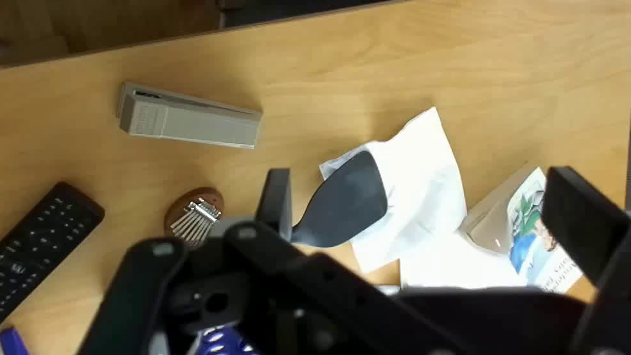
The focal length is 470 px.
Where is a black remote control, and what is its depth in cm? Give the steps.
Pixel: (22, 256)
Endpoints: (1, 239), (43, 280)
Size in pixels = sqrt((43 - 1)^2 + (280 - 239)^2) = 59 px
Real size: about 5.6 cm
Distance from the camera = focal length * real size / size in pixels = 470 * 5.6 / 59 = 44.6 cm
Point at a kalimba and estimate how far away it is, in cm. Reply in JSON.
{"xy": [196, 215], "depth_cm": 49.7}
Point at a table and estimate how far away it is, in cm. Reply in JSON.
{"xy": [340, 69], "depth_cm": 52.1}
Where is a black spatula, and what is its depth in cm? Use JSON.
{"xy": [348, 204], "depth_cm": 55.0}
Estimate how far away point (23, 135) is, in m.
0.447
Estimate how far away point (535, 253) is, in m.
0.638
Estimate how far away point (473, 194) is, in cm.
62.3
